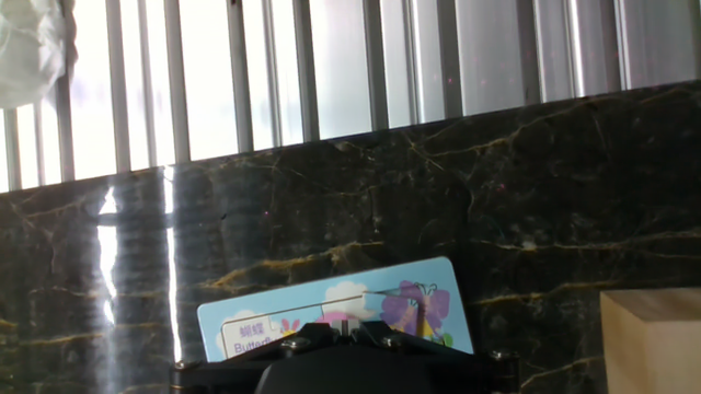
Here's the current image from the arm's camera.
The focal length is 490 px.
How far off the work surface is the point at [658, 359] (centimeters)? 6.1
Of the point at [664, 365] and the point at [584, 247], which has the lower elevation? point at [584, 247]
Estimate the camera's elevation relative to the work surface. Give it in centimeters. 26.7
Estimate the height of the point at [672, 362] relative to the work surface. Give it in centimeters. 6.1
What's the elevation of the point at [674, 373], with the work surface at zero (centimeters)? 6.1
